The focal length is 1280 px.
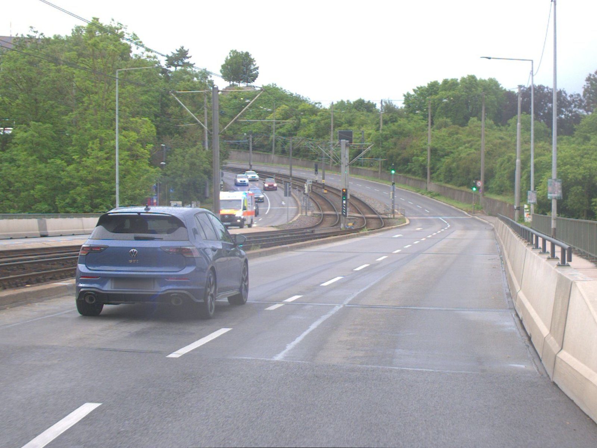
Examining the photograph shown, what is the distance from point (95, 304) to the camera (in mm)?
15342

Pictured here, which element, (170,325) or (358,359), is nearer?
(358,359)

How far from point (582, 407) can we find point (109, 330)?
648 cm

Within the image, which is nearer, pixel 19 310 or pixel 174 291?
pixel 174 291

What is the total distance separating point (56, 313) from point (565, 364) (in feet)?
26.1

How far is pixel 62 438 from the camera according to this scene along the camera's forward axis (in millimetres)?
8102

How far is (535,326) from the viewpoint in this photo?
1580 cm

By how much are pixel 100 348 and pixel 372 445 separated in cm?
543

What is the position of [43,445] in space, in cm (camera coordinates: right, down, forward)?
(-156, 135, 782)

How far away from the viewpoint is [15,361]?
11.8 metres

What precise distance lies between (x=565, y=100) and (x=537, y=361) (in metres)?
40.1

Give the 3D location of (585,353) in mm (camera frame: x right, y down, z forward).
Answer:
(2372, 1066, 10613)

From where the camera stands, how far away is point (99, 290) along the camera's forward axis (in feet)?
50.1

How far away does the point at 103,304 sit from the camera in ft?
50.2

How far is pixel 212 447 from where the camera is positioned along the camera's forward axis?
26.4 feet

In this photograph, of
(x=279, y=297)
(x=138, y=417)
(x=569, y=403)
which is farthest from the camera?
(x=279, y=297)

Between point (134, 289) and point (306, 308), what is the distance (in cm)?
391

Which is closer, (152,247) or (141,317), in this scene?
(152,247)

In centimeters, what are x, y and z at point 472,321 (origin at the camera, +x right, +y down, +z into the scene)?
(230, 128, 1687)

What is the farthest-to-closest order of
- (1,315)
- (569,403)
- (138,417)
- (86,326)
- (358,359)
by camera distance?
1. (1,315)
2. (86,326)
3. (358,359)
4. (569,403)
5. (138,417)

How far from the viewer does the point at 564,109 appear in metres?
51.2

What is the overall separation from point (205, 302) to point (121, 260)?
3.78 feet

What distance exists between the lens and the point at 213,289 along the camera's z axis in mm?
16066
